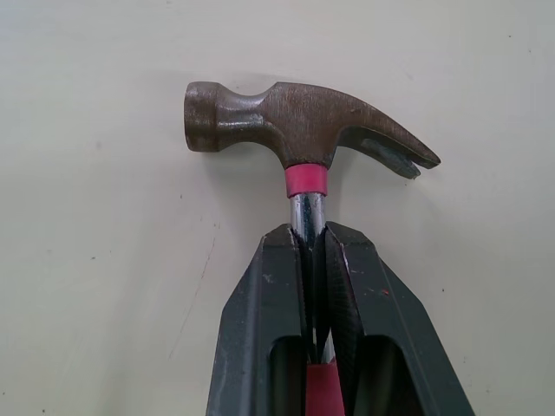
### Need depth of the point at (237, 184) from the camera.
4.1 inches or so.

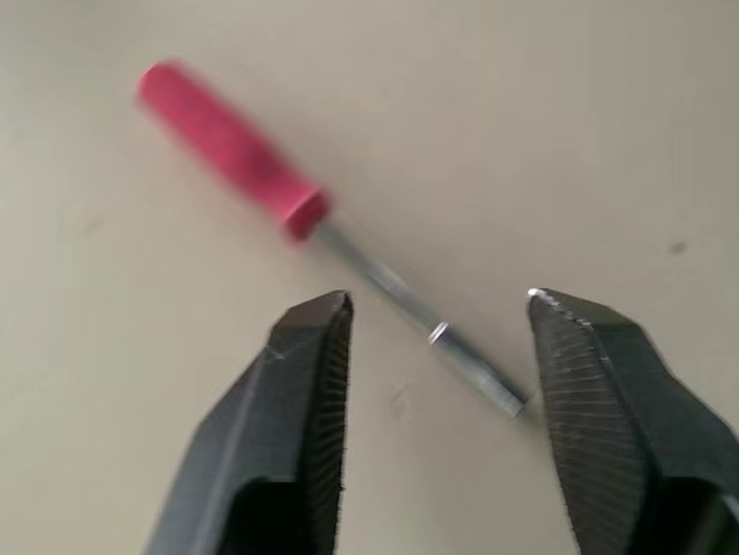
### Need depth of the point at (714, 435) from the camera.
2.3 inches or so.

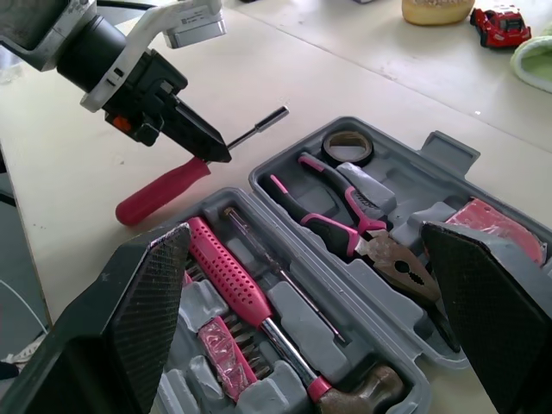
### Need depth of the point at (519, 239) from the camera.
8.1 inches or so.

